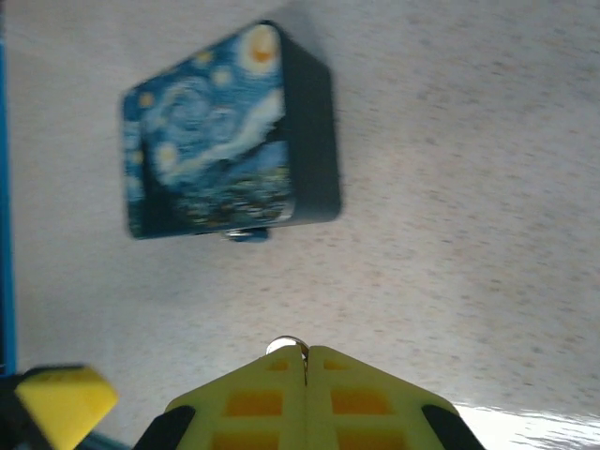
Checking the surface at (501, 382) against the surface at (367, 369), the farther from the camera turns out to be the surface at (501, 382).
Relative to the camera, the surface at (472, 105) sits at a depth of 23.2 cm.
Seen from the camera, the surface at (545, 307) lies at a depth of 21.2 cm.
Looking through the camera, the surface at (584, 412) is about 20.2 cm away.
Between the surface at (555, 272) and the surface at (360, 109), the one closer to the camera is the surface at (555, 272).
